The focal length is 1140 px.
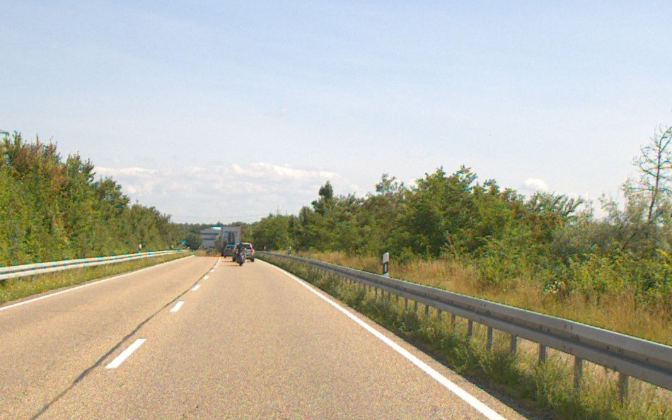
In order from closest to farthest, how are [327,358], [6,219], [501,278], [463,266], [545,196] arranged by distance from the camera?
[327,358] < [501,278] < [463,266] < [6,219] < [545,196]

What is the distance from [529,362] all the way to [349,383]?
2.46 metres

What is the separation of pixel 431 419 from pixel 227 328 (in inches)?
406

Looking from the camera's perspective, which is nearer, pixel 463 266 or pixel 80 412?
pixel 80 412

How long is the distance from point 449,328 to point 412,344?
0.84 meters

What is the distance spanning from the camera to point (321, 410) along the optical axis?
1031cm

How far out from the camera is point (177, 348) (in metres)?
16.1

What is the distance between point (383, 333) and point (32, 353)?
6.17 m

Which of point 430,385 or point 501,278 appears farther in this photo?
point 501,278

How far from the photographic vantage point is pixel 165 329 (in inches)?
772

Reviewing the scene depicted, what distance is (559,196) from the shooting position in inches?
2270

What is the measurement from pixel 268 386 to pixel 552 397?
3.09m

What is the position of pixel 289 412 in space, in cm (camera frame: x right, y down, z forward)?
(-42, 174, 1023)

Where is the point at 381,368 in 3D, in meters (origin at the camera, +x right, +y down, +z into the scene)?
(0.55, 1.83, 13.86)

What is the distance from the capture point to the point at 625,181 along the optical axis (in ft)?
124

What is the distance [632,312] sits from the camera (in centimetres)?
1972

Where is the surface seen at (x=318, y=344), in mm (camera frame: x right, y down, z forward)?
(-263, 1909, 16961)

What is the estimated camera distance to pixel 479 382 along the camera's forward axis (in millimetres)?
12514

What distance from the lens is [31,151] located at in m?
57.5

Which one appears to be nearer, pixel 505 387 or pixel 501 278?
pixel 505 387

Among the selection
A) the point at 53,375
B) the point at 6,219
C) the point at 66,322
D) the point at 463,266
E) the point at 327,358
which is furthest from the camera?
the point at 6,219

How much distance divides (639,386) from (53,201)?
4908 centimetres

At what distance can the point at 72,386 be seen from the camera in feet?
39.1
